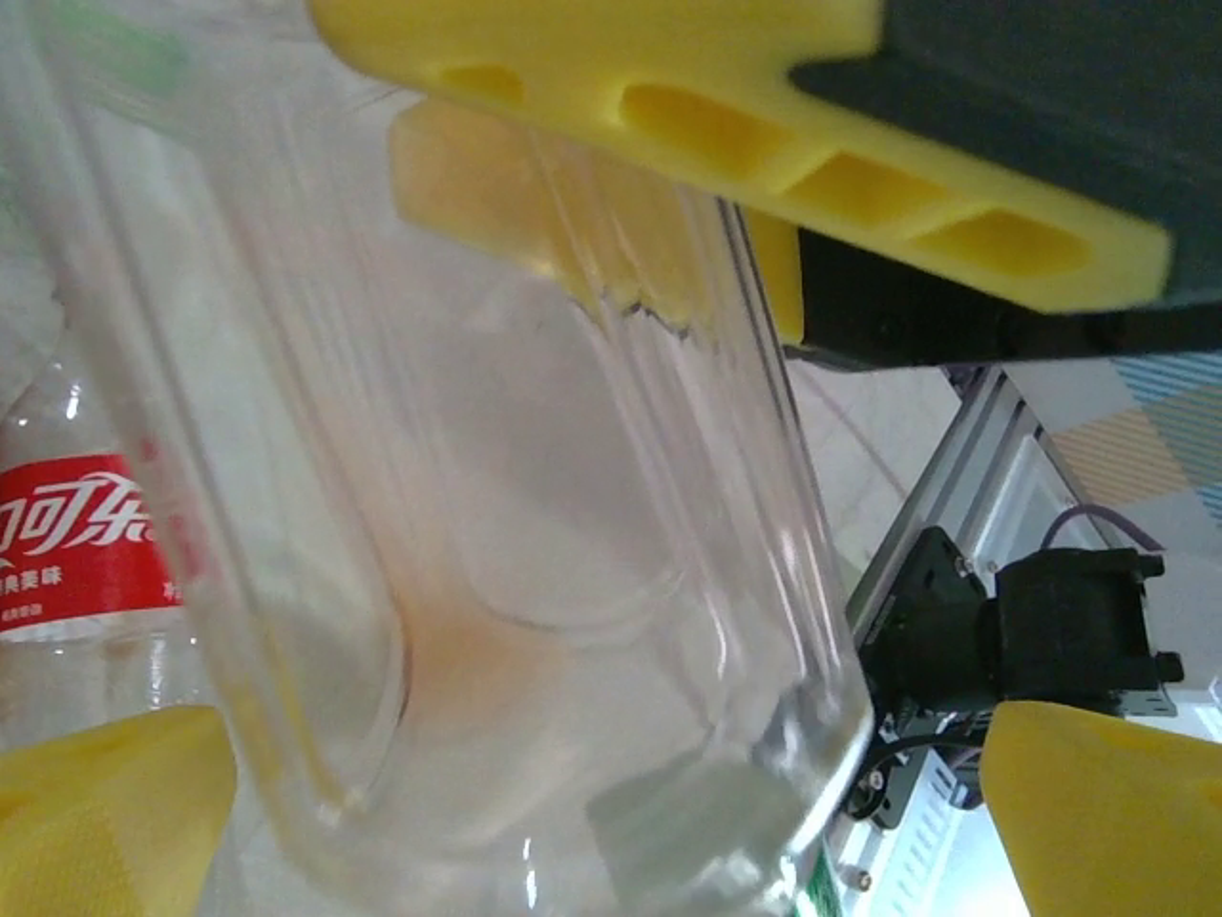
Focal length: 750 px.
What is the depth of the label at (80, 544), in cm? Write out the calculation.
Real span ≈ 4.4 cm
Endpoints: (67, 459), (91, 614)
Span in pixels = √((91 - 67)² + (614 - 459)²) = 157 px
Depth = focal length · real span / span in pixels = 750 · 4.4 / 157 = 21.0 cm
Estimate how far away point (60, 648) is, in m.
0.243
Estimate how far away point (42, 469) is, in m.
0.207
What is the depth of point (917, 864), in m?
0.425
